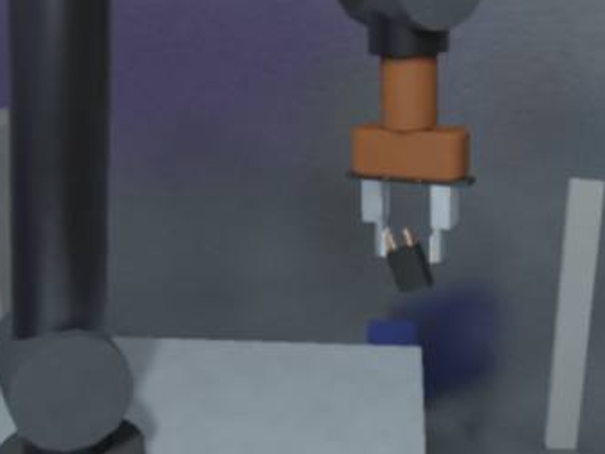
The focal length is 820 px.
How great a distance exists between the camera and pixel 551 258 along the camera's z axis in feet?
7.79

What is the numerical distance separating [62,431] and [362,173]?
14.51 inches

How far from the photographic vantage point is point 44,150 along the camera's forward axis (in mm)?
619

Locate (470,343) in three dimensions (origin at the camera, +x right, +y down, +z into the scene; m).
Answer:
(0.533, 0.367, 2.578)

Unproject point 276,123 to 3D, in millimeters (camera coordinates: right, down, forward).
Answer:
(-85, -342, 2774)

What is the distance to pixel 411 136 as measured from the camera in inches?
30.64

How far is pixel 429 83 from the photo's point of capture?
0.77 metres

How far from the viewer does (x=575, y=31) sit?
220.4 centimetres

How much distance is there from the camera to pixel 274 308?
2.97 metres

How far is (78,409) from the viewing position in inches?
25.82

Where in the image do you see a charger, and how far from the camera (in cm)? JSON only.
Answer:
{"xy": [409, 265], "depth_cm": 83.1}

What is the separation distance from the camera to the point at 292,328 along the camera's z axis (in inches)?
115.89
